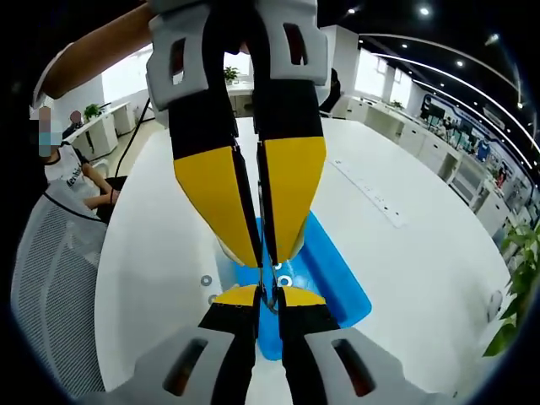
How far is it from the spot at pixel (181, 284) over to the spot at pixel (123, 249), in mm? 138 mm
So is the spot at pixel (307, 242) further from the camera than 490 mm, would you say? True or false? false
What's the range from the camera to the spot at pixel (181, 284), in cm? 20.1 cm
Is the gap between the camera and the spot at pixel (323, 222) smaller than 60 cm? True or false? true
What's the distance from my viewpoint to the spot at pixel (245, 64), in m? 2.739 m
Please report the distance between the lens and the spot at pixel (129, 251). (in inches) 8.7 in
